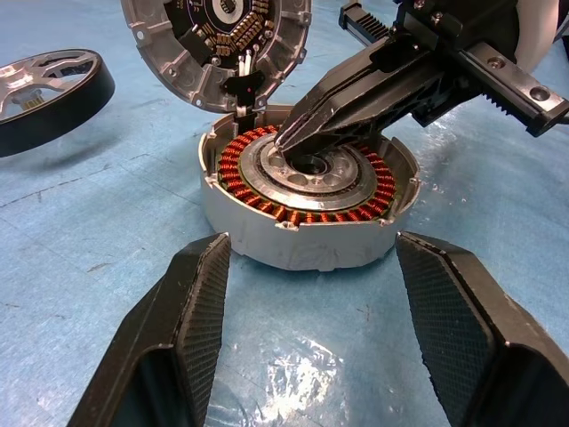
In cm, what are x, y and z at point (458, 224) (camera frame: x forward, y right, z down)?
(18.3, 9.0, 0.3)

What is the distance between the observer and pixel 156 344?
0.202 feet

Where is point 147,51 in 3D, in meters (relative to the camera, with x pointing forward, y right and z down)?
(0.132, -0.053, -0.064)

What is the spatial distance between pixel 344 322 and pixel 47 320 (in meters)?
0.101

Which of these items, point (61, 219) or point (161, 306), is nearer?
point (161, 306)

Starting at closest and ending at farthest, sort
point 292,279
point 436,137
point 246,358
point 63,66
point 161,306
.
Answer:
point 161,306 → point 246,358 → point 292,279 → point 63,66 → point 436,137

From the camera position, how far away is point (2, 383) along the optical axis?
0.323 feet

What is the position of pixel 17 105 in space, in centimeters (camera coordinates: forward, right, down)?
(17.2, -13.4, -5.7)

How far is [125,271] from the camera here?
132 millimetres

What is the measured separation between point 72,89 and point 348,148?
0.423 feet

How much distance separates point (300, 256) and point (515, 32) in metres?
0.127

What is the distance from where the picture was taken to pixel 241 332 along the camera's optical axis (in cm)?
12.1

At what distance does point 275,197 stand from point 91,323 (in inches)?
3.03

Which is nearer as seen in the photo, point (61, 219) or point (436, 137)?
point (61, 219)

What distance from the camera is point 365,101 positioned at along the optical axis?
14.7cm

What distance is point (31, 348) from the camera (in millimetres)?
107

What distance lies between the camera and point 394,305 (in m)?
0.138

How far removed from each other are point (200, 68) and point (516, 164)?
21.9 centimetres

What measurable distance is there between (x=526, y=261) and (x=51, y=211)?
0.220 meters

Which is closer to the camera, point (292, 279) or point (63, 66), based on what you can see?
point (292, 279)

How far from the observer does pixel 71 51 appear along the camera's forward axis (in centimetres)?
19.7

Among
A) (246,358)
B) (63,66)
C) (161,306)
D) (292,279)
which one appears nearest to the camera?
(161,306)

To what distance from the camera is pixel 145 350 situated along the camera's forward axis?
6.1 cm
